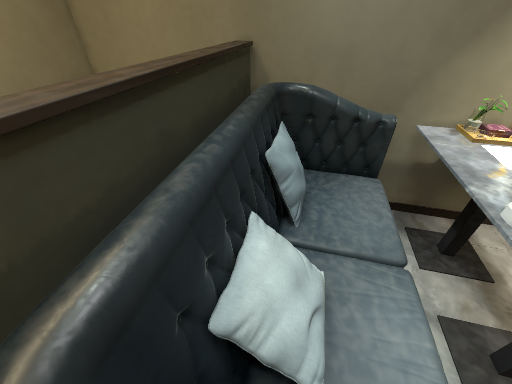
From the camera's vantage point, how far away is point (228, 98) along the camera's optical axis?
123.8 cm

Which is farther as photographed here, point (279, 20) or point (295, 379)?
point (279, 20)

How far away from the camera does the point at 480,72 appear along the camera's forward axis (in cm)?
128.8

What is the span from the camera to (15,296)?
400mm

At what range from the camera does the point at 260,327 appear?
1.939 ft

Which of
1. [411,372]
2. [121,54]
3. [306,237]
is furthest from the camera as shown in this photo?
[121,54]

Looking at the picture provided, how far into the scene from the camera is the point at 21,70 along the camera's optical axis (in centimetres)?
141.2

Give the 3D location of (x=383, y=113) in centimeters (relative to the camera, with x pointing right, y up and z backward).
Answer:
(79.3, 48.8, -142.2)

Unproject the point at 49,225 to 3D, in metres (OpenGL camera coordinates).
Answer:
(-0.395, -0.064, -0.437)

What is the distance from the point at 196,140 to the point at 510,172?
1404 mm

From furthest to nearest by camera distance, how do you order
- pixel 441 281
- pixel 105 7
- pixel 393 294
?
1. pixel 105 7
2. pixel 441 281
3. pixel 393 294

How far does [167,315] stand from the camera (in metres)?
0.435

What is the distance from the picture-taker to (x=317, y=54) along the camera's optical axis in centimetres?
142.5

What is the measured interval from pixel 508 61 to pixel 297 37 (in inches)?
45.13

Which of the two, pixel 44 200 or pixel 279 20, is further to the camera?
pixel 279 20

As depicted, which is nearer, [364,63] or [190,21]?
[364,63]

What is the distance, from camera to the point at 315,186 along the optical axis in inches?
57.59

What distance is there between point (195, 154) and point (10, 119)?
0.380 meters

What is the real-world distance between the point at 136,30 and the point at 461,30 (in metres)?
1.981

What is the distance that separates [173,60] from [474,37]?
154.8cm

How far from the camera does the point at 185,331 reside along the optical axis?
49.2 cm

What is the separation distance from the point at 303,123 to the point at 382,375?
129.1cm

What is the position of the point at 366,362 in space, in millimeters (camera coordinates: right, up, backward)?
(347, -535, -717)
